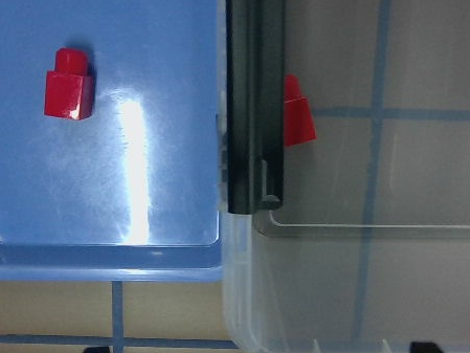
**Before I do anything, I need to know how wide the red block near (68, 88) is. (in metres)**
0.039 m

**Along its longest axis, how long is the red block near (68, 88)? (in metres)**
0.058 m

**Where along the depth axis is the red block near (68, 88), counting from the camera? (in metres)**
0.406 m

